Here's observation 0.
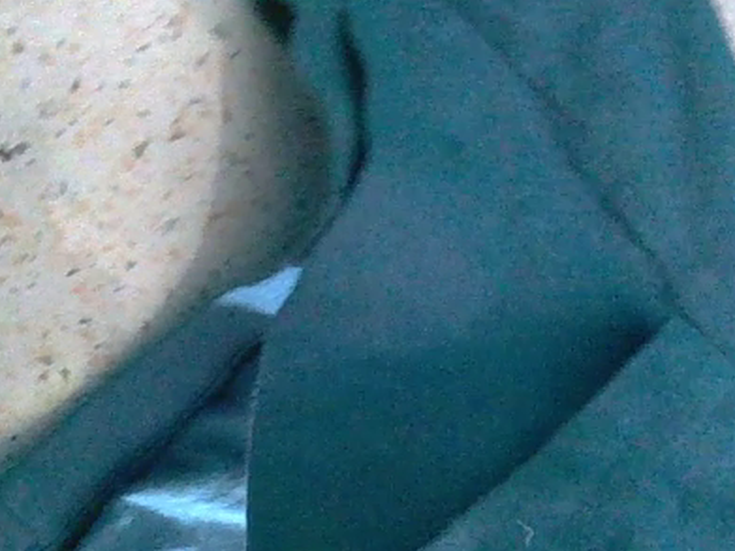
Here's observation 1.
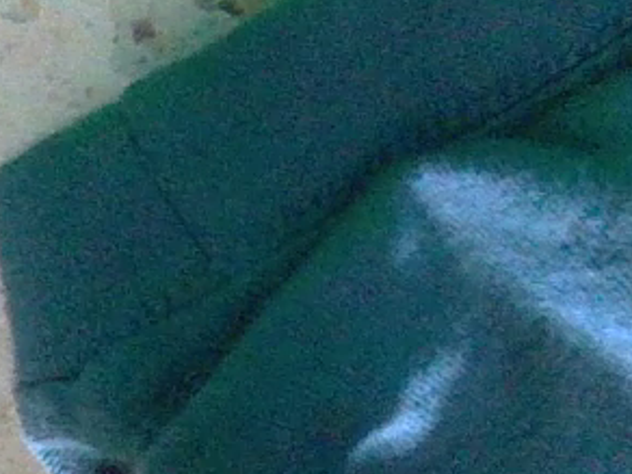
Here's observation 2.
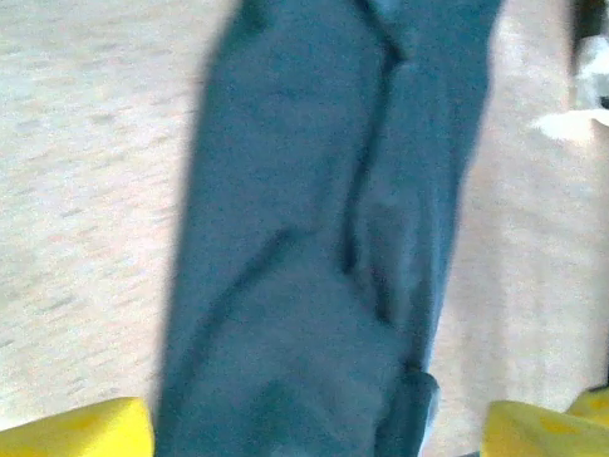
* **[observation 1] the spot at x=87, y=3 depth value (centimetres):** 8.0
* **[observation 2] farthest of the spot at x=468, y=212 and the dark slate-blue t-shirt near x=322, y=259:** spot at x=468, y=212
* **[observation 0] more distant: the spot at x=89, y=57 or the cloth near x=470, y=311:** cloth near x=470, y=311
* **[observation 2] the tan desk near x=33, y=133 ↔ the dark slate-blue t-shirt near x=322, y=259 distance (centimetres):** 15.7
